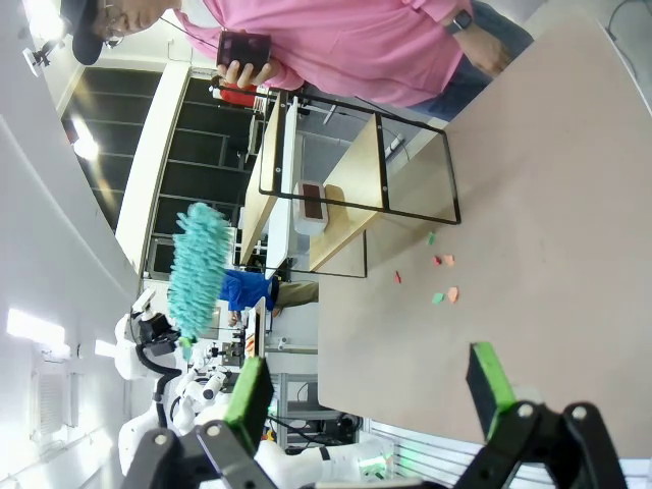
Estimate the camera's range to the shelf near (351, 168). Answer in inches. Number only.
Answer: 28.1
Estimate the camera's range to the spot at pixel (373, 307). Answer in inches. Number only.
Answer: 35.5
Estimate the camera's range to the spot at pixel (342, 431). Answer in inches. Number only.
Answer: 91.1
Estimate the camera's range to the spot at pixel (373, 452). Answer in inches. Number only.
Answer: 37.9
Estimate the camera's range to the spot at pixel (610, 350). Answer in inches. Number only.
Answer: 12.6
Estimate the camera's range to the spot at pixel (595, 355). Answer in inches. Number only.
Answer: 13.4
